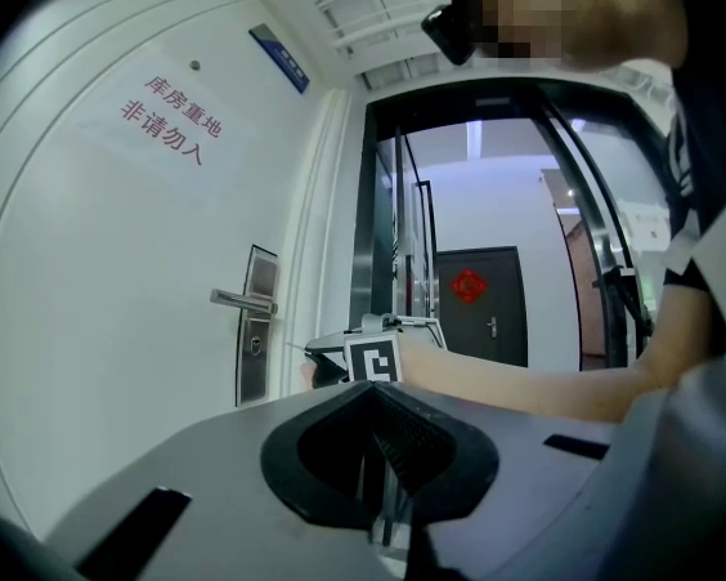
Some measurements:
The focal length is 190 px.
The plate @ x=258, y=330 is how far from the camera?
The camera is 37.3 cm from the plate @ x=258, y=330.
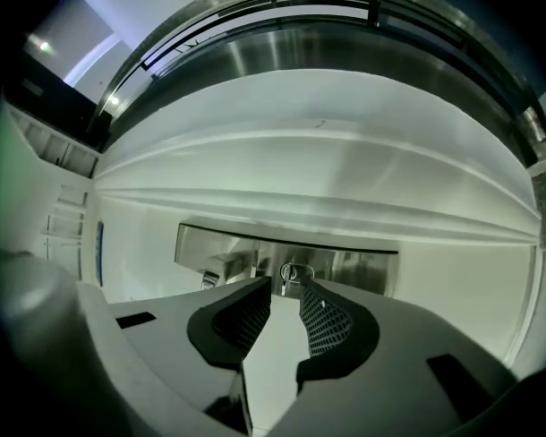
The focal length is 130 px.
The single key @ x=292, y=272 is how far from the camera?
The camera is 15.2 cm from the single key @ x=292, y=272.
